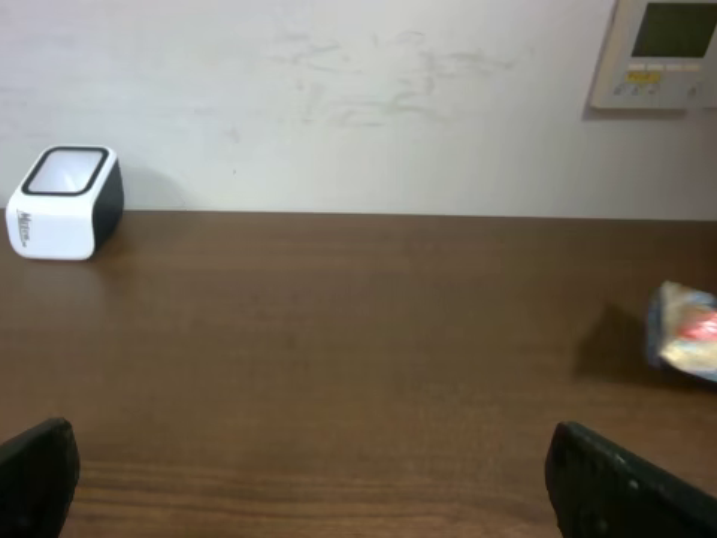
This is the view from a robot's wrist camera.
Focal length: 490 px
Measure the straight-line distance from the spot at (450,129) to the spot at (341,141). (Unit: inches)

5.2

Of the spot at (309,42) and the spot at (96,392), which has the smaller depth?

spot at (96,392)

For the spot at (433,29) and the spot at (623,316), which is farther from the camera?

spot at (433,29)

Is the spot at (341,141) set back farther from the camera than the spot at (330,423)? (Y/N)

Y

